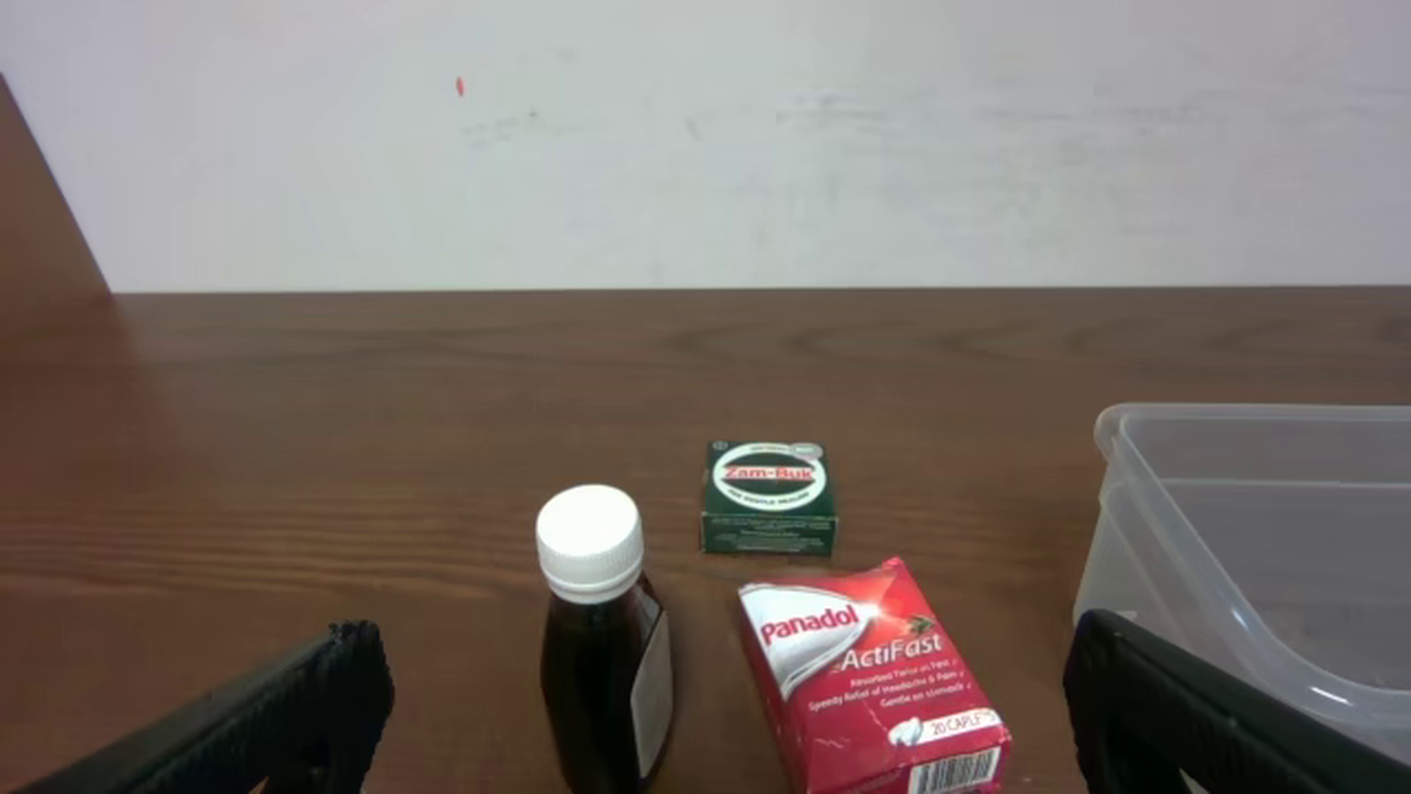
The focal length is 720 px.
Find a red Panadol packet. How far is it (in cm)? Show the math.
Position in the image: (889, 726)
Edge pixels: (769, 705), (969, 670)
Span in the image = sqrt((969 - 769)^2 + (705 - 670)^2) = 203 px
Real span ≈ 6.9 cm
Distance from the camera = focal length * real span / span in the image = 720 * 6.9 / 203 = 24.5 cm
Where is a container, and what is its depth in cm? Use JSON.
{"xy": [1251, 541], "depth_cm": 27.8}
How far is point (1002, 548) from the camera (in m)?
0.34
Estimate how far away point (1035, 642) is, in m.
0.30
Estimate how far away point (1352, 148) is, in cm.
53.5
